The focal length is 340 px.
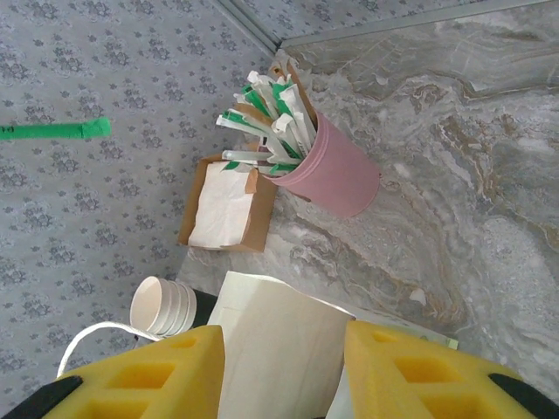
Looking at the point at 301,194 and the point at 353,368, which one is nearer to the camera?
the point at 353,368

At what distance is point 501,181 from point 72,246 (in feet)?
2.462

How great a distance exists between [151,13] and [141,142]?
261 millimetres

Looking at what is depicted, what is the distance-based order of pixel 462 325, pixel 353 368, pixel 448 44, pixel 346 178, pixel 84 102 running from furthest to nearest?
pixel 84 102 > pixel 448 44 > pixel 346 178 > pixel 462 325 > pixel 353 368

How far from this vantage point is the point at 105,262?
0.739 m

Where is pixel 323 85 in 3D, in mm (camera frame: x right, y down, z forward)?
(84, -243, 668)

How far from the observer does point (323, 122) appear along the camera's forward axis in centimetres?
42.0

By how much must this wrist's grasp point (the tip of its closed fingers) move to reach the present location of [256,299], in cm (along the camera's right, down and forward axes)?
(-2.1, 3.7, 18.2)

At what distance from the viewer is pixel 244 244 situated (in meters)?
0.593

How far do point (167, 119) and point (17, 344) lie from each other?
1.788 feet

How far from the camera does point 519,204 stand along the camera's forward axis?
379 mm

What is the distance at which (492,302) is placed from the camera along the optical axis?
36.5 cm

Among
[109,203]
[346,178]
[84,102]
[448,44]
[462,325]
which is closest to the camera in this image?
[462,325]

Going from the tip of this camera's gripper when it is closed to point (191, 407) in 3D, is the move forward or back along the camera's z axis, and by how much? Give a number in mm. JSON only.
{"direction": "back", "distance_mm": 29}

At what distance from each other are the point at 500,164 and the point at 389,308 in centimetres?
22.3

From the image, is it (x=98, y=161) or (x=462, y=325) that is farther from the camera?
(x=98, y=161)

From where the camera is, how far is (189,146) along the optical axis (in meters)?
0.803

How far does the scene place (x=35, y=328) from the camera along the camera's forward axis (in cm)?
67.8

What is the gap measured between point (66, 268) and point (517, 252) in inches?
30.28

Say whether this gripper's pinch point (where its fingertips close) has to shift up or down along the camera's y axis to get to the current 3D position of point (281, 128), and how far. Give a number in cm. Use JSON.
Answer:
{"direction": "up", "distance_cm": 12.0}

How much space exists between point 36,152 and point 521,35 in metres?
0.787

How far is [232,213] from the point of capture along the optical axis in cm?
66.9

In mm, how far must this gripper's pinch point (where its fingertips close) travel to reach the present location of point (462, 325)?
360

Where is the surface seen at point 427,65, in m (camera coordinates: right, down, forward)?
(0.226, -0.222, 0.522)

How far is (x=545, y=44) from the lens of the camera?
0.418 meters

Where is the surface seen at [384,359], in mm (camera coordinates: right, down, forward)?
(21, 30, 69)
